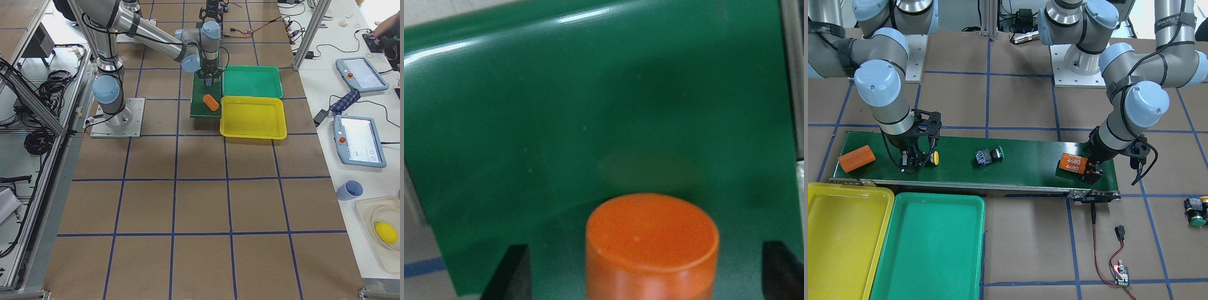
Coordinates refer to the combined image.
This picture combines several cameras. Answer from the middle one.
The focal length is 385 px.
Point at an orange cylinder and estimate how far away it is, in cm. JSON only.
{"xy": [652, 253], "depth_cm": 12.9}
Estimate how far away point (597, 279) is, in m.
0.134
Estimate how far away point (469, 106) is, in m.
0.146
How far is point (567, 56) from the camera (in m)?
0.141
